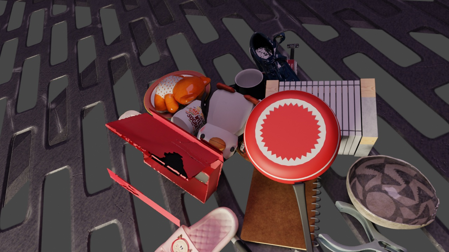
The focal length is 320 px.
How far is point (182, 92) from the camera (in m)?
0.96
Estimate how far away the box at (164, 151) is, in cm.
71.8
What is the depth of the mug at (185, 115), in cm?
91.5
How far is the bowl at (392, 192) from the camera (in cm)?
68.6
